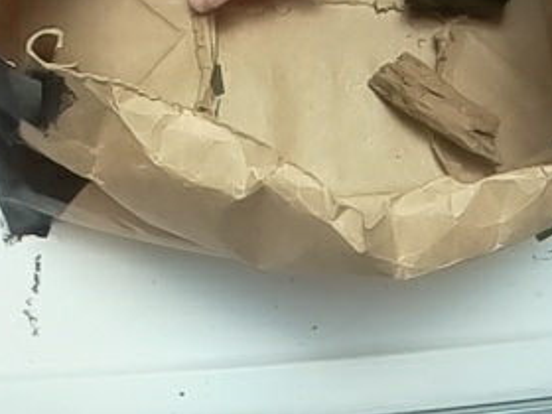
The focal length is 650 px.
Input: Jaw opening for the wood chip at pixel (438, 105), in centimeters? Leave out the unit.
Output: 2.2
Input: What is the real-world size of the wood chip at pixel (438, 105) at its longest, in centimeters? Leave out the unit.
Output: 6.4
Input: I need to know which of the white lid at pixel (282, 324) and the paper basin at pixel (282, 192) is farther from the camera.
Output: white lid
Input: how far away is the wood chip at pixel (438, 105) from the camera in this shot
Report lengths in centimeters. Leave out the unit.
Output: 28.4
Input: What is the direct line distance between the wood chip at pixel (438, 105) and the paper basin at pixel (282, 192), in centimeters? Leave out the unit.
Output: 13.2
